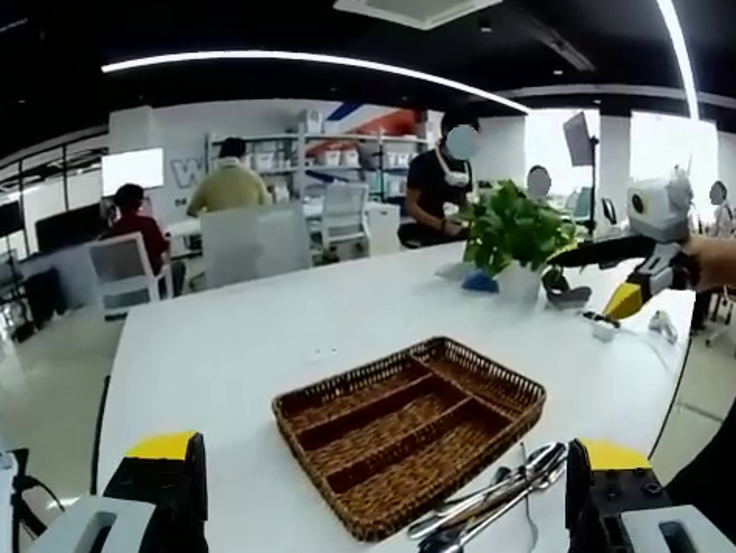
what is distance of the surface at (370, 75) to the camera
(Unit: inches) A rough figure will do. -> About 180 inches.
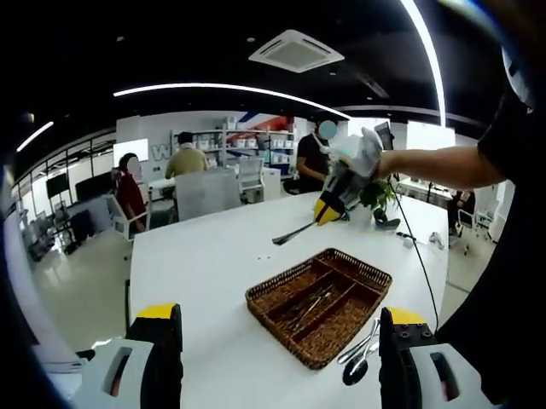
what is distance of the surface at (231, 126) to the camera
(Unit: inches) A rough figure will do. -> About 161 inches.
